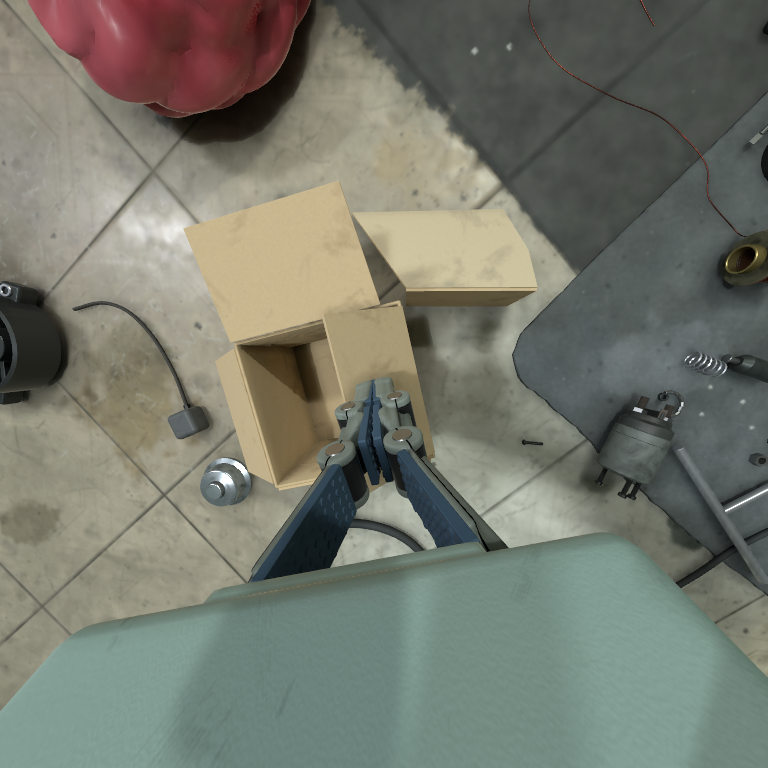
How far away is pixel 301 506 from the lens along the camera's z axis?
0.086 metres

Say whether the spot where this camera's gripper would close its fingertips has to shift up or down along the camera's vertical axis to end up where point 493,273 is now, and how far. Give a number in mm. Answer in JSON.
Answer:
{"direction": "up", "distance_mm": 120}

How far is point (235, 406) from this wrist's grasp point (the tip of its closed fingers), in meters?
0.176

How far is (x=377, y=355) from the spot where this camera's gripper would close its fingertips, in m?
0.046

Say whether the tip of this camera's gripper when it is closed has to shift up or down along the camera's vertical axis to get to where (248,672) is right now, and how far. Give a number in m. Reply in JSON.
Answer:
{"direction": "down", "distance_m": 0.022}

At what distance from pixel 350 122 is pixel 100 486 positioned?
1.935 feet

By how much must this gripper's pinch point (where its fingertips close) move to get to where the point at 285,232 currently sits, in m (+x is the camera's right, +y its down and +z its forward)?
(-0.069, -0.126, 0.033)

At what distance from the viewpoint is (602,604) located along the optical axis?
0.032m

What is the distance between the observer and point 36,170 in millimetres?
347

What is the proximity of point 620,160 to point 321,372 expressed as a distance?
0.412 metres

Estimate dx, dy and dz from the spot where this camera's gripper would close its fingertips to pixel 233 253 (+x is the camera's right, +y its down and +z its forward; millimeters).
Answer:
(-110, -113, 38)

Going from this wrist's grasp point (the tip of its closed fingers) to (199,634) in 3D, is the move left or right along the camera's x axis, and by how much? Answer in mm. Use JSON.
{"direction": "left", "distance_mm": 23}

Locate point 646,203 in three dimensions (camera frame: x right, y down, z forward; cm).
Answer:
(29.0, -19.9, 30.2)

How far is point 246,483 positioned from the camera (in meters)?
0.371

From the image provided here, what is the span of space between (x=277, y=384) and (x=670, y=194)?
0.468m

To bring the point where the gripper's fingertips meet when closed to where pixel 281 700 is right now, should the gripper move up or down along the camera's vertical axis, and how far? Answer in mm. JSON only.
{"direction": "down", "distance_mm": 22}

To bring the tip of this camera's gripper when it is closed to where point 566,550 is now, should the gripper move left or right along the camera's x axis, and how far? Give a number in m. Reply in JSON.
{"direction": "right", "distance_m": 0.030}

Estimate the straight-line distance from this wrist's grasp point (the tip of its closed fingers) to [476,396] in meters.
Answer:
0.209

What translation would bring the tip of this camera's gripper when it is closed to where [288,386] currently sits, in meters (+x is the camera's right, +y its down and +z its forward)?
(-0.105, -0.011, 0.142)

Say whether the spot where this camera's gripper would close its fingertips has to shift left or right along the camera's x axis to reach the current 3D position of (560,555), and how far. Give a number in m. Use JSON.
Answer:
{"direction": "right", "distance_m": 0.029}
